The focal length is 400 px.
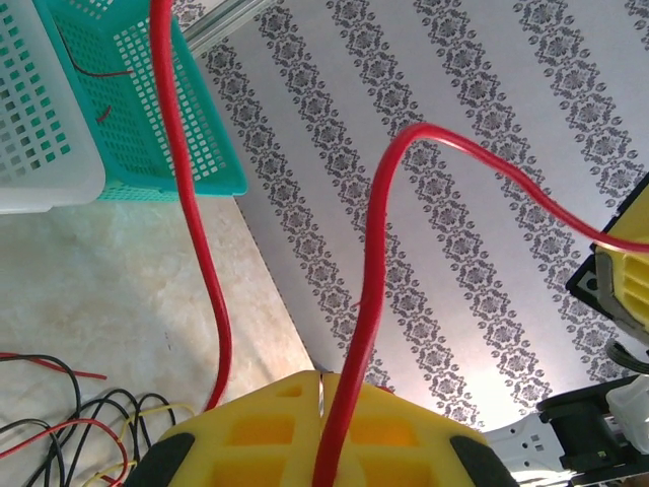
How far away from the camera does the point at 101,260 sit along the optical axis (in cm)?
41.6

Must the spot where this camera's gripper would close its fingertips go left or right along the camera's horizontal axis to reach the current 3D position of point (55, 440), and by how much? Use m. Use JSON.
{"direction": "left", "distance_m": 0.198}

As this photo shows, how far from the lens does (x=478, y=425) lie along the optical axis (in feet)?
2.502

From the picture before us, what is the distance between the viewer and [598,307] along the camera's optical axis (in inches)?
7.21

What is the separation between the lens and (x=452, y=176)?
714mm

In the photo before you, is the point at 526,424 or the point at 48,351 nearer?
the point at 48,351

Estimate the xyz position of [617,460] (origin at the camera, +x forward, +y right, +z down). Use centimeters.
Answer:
(41.6, 31.5, 22.4)

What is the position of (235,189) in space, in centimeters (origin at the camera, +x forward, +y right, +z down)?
(52.5, -10.8, -7.6)

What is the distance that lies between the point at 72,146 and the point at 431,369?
2.281 feet

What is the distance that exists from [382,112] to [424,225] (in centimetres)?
22.3

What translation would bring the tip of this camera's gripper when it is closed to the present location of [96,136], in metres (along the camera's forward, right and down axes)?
(0.235, -0.184, -0.126)

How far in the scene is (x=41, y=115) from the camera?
314mm

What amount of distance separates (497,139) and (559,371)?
42.9cm

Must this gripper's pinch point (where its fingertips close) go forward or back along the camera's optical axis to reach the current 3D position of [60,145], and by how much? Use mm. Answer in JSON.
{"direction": "forward", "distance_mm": 220}

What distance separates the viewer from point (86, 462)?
0.317 metres

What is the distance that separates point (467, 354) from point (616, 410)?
356 mm

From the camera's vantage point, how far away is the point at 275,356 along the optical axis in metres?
0.650

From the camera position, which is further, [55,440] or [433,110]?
[433,110]

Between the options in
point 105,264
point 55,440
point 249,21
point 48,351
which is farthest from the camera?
point 249,21

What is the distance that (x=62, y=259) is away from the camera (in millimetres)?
375

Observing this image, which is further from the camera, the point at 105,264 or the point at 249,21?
the point at 249,21

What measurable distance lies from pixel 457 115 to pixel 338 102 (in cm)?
21.8

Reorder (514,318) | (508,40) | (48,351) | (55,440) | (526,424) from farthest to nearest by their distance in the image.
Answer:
1. (514,318)
2. (508,40)
3. (526,424)
4. (48,351)
5. (55,440)

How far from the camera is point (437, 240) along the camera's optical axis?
736mm

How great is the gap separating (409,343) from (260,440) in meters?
0.744

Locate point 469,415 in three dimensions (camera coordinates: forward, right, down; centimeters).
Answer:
(76.5, 29.2, 32.5)

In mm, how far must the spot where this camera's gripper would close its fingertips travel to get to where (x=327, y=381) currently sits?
11
